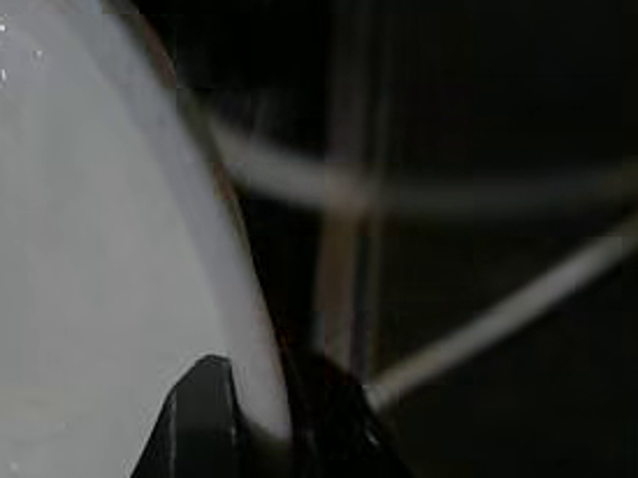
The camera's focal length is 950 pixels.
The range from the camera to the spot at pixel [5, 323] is 13.2 cm.
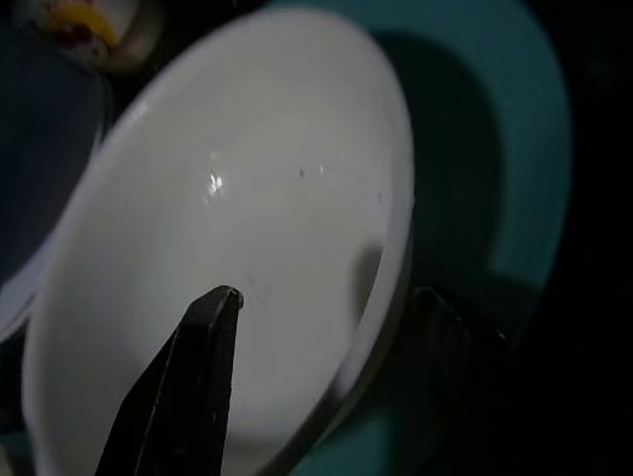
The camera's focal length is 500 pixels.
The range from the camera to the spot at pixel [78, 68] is 31.0 cm.
